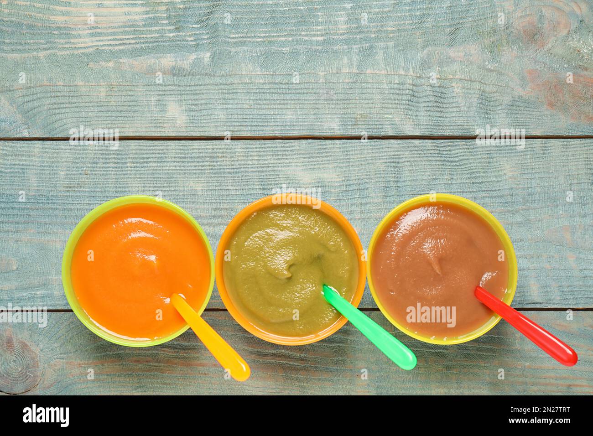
Q: width check, the bowl rim located at (479, 213) vs 0.048m: is it wider
Return a boolean.
A: true
Q: Before the grasp: does the orange bowl located at (271, 204) fit within a 0.08m grip aperture? Return a boolean.
A: false
Q: How broad is the yellow bowl located at (79, 233)? Reply in plain English.
A: Maybe 0.120m.
Q: Taking depth into account, what's the distance between the red plastic spoon located at (529, 329) and the bowl rim located at (479, 213)? Reply in plain English.
A: I get 0.102m.
